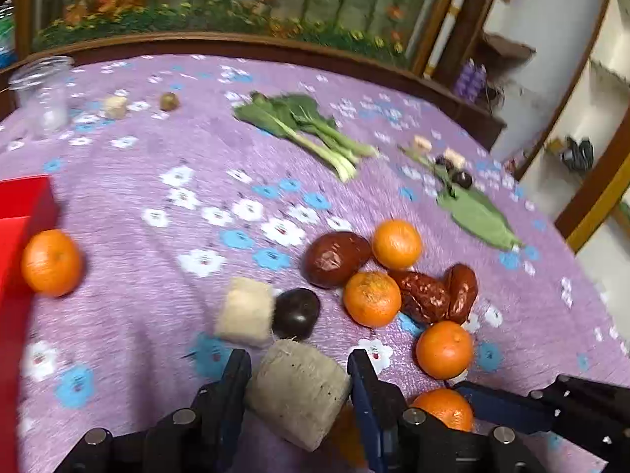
- width across the orange seen at (370, 298) (millimeters): 33
- camera depth of the orange seen at (370, 298) (millimeters): 160
- the beige cylindrical chunk seen at (299, 390) depth value (millimeters): 101
